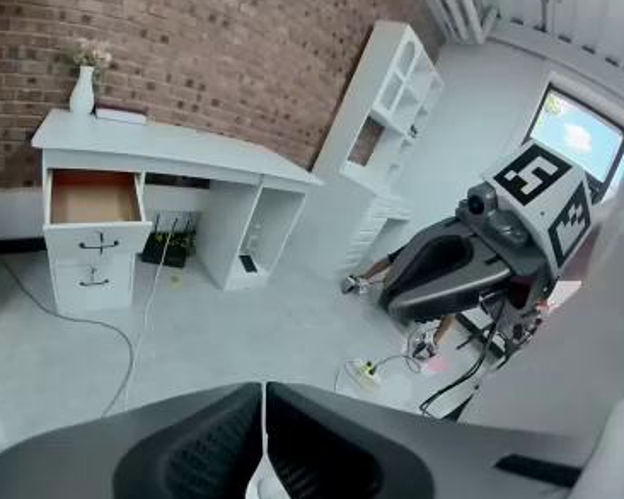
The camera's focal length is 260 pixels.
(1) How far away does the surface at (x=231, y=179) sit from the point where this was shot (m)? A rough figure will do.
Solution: around 1.0 m
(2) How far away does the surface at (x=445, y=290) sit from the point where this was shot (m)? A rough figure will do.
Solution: around 0.2 m
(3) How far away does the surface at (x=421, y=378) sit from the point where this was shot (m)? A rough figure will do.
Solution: around 1.6 m
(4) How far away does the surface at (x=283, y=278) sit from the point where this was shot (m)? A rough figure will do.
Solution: around 1.9 m
